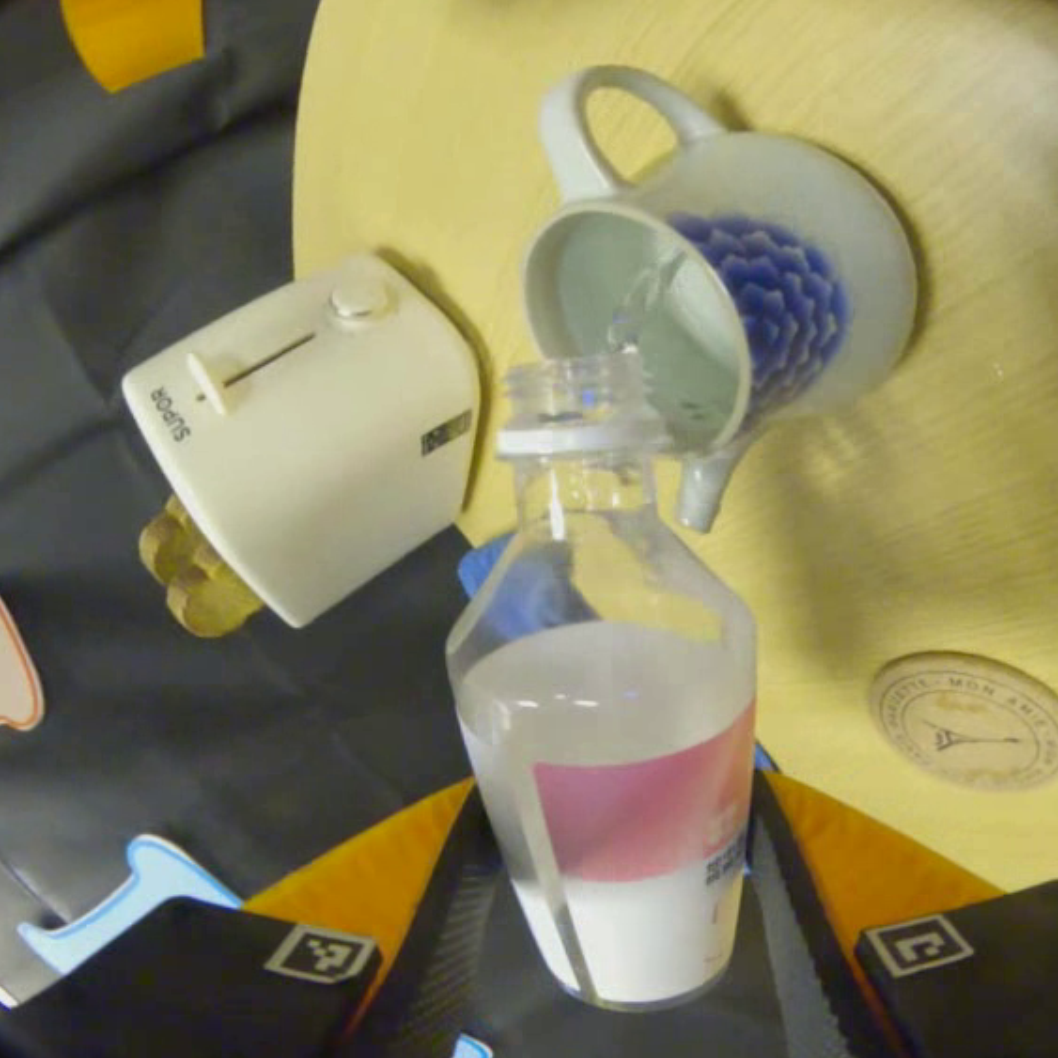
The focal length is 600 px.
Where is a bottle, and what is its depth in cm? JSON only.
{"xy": [600, 643], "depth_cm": 9.1}
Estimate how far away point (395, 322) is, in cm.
28.3
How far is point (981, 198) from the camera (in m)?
0.107
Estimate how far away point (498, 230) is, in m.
0.259
